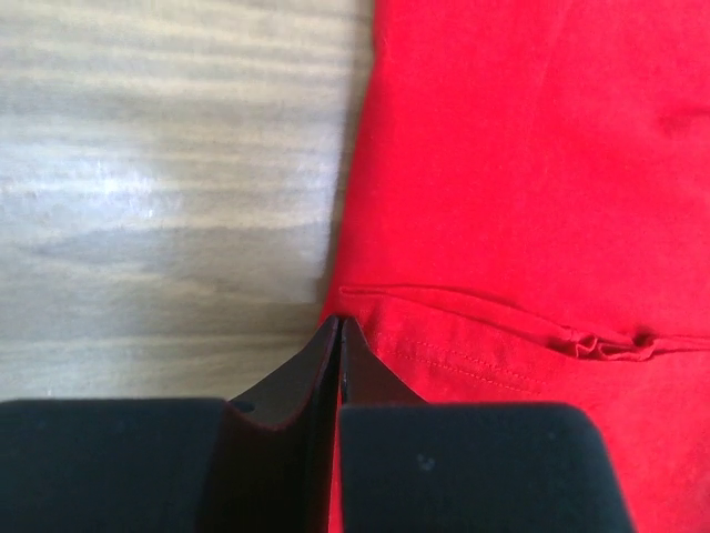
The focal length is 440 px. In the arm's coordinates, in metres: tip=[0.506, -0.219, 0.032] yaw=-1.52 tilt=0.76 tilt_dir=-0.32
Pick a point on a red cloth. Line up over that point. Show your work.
Red cloth: at (524, 252)
Going straight down, the gripper lands at: (332, 320)
Gap right in the picture ≈ 0.078 m
Gap up in the picture ≈ 0.022 m
Picture right, in the arm's axes = (cos(yaw), sin(yaw)) = (cos(-1.52), sin(-1.52)) = (0.051, -0.999)
Picture up, in the arm's axes = (-sin(yaw), cos(yaw)) = (0.999, 0.051)
Move = gap right * picture right + gap up * picture up = 0.078 * (0.051, -0.999) + 0.022 * (0.999, 0.051) = (0.026, -0.077) m
Target = tip + move = (0.506, -0.219) + (0.026, -0.077) = (0.532, -0.296) m
Length of the move = sqrt(0.026^2 + (-0.077)^2) = 0.081 m
Lined up to begin with (within 0.02 m)? 0.081 >= 0.02, so no
